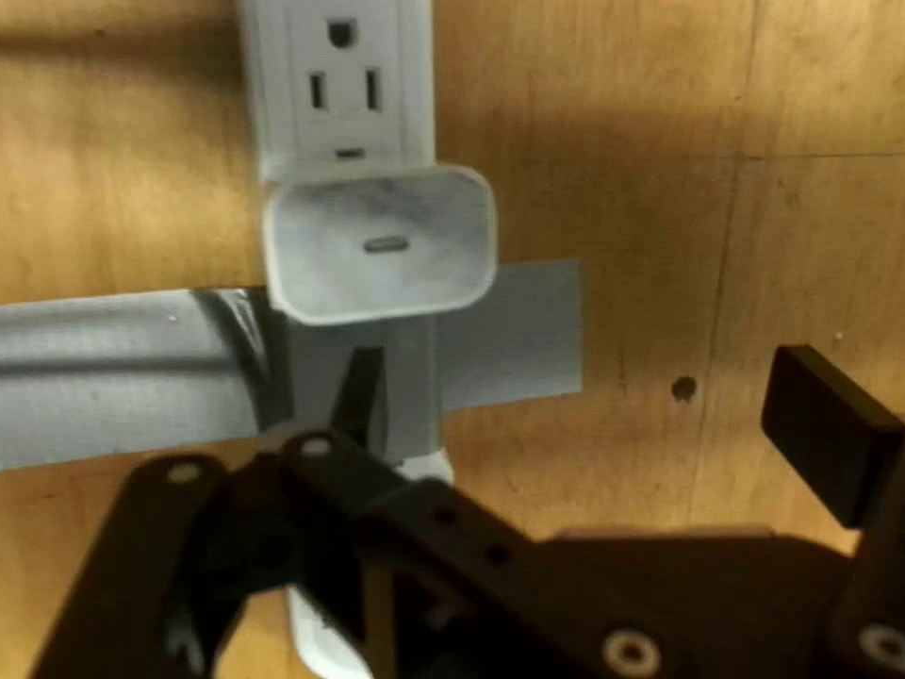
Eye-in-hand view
### How long is the charging block at pixel <384, 269> please? (in inches) Format: JSON
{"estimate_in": 1.8}

### Which is the far one, the extension sockets at pixel <347, 123> or the charging block at pixel <384, 269>? Format: JSON
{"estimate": "extension sockets"}

### width of the charging block at pixel <384, 269>? (in inches) Format: JSON
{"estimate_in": 1.1}

